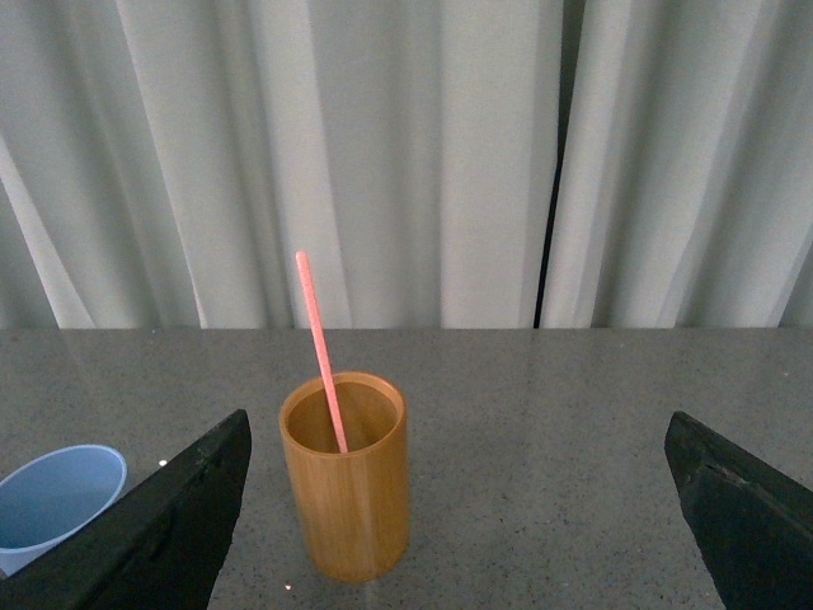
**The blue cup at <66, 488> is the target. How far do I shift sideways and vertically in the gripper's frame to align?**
Left 9.2 inches, down 7.8 inches.

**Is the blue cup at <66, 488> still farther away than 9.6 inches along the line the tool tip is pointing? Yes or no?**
No.

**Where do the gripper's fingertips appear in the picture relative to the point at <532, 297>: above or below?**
Below.

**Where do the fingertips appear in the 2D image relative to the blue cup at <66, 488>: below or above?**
Above.

